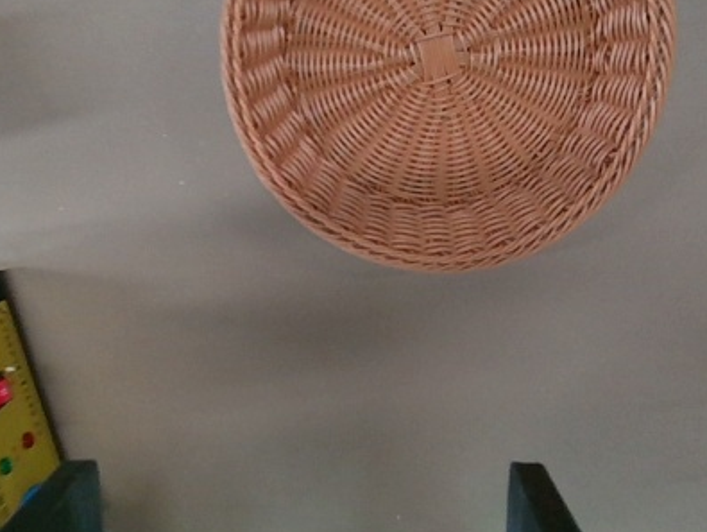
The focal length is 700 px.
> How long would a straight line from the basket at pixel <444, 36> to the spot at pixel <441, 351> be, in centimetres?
25.1 centimetres.
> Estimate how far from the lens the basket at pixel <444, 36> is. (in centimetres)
47.7 centimetres.
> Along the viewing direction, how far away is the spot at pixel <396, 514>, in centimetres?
63.8 centimetres.
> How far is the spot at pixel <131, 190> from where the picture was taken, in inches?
21.7 inches.
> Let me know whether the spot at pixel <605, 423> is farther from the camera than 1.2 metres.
Nope.
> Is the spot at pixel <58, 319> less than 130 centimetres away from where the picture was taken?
Yep.
